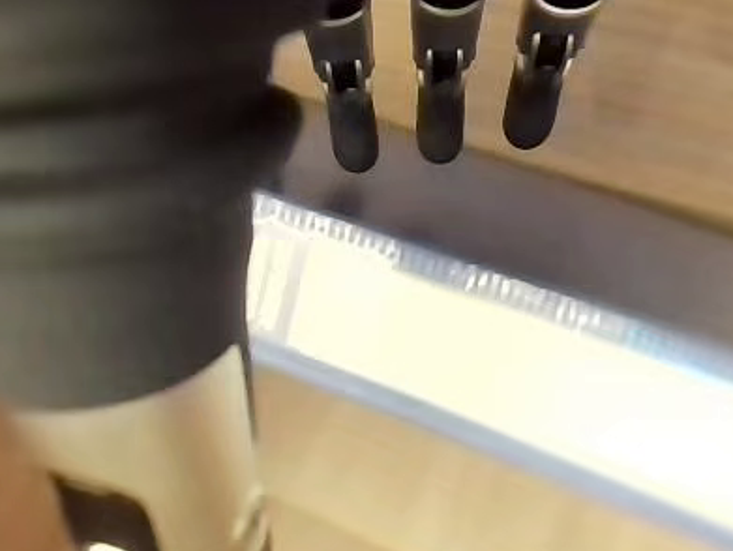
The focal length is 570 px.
From where this photo was taken, how far away is pixel x=132, y=475 in centimetres? Round it.
Answer:
about 7 centimetres
depth of pixel x=6, y=293
(Unit: centimetres) Round it.
Answer:
about 5 centimetres
For pixel x=199, y=388 and pixel x=357, y=480, which is farther from the camera?
Answer:
pixel x=357, y=480
what depth is pixel x=375, y=495 at
(Unit: centimetres) Round it.
Answer:
about 33 centimetres
How far is pixel x=199, y=357 from me, looking through this camera in centimetres? Round it.
Answer:
about 6 centimetres
Pixel x=246, y=261 is how far from the camera in centimetres? Round it.
Answer:
about 7 centimetres
